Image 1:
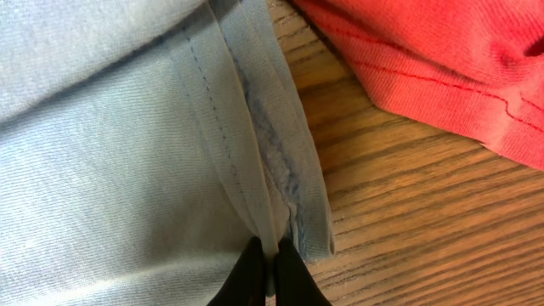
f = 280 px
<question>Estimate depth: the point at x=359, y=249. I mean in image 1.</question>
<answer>100 mm</answer>
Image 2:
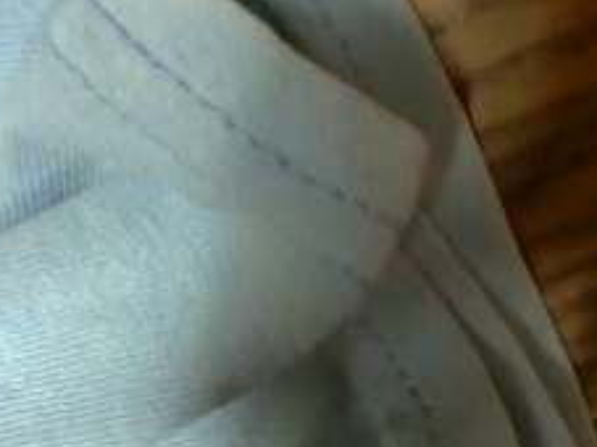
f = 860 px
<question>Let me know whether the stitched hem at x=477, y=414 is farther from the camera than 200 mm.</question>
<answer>no</answer>
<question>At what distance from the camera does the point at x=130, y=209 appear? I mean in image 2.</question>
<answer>101 mm</answer>
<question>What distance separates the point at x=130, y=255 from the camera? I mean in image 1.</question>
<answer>94 mm</answer>
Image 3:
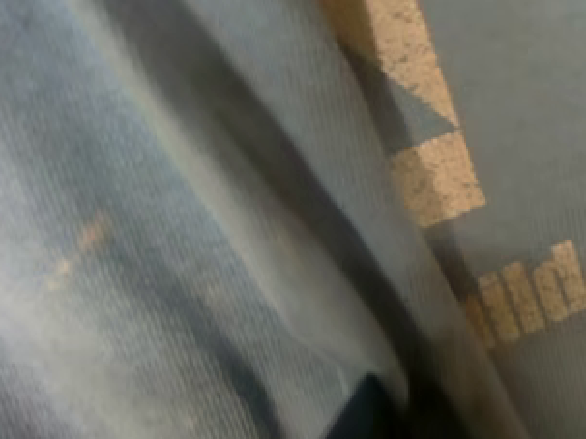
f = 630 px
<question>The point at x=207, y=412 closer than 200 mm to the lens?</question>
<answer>yes</answer>
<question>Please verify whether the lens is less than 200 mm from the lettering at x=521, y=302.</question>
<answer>yes</answer>
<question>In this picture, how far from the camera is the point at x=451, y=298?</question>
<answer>91 mm</answer>
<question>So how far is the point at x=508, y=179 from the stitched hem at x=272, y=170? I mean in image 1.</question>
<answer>84 mm</answer>
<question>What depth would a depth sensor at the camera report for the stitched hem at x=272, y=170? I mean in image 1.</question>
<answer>88 mm</answer>
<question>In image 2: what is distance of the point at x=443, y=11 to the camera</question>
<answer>92 mm</answer>
